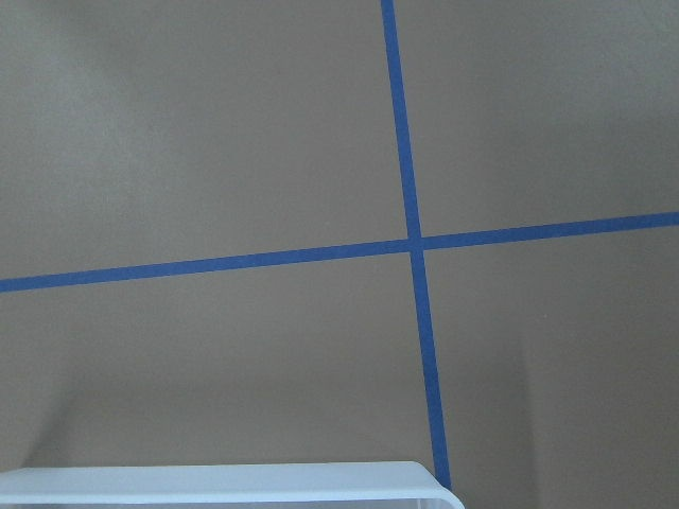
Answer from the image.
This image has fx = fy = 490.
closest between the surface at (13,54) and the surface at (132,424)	the surface at (132,424)
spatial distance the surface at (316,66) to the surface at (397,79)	2.6 inches
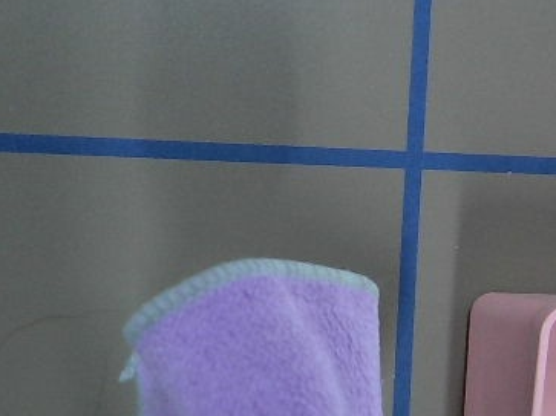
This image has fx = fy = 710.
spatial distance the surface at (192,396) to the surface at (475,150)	10.7 inches
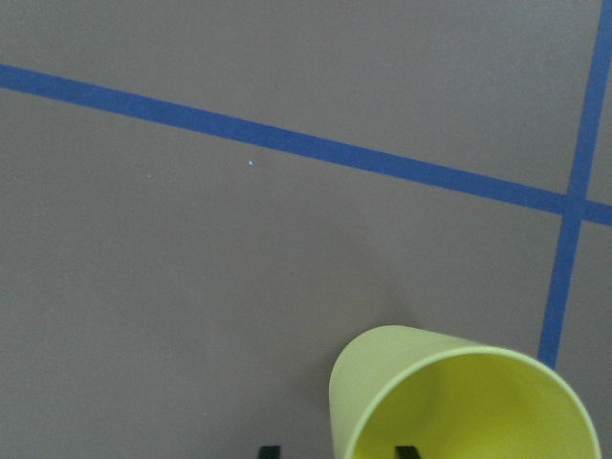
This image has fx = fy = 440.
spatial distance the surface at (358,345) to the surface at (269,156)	3.6 inches
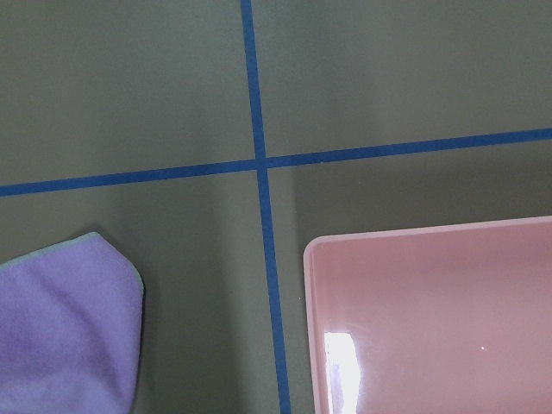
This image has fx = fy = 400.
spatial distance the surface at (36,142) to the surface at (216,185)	7.0 inches
